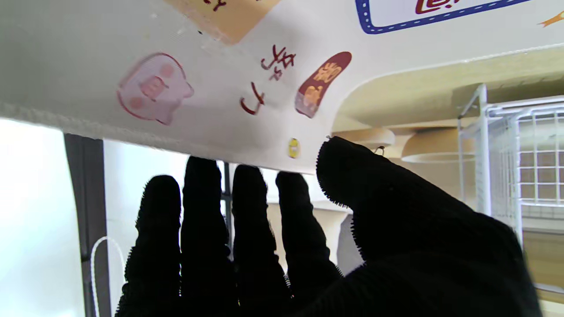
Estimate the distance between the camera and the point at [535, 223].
Roughly 35.8 centimetres from the viewpoint.
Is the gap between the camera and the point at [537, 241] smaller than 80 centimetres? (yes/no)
Yes.
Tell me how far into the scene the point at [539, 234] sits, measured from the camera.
Looks like 35.7 centimetres.
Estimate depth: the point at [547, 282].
It's 34.1 centimetres away.
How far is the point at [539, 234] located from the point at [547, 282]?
Around 6.8 centimetres, point to point.
